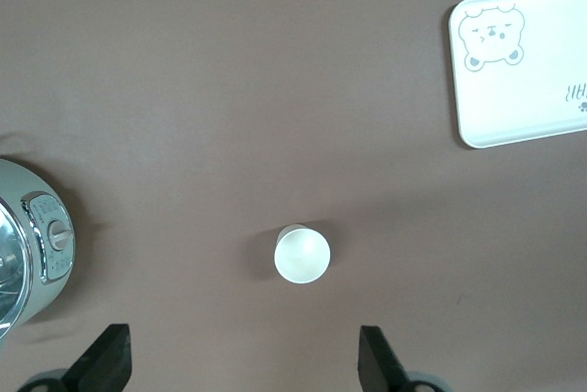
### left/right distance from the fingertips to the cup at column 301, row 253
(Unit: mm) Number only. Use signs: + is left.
-55

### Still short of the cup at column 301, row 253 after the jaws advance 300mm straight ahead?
yes

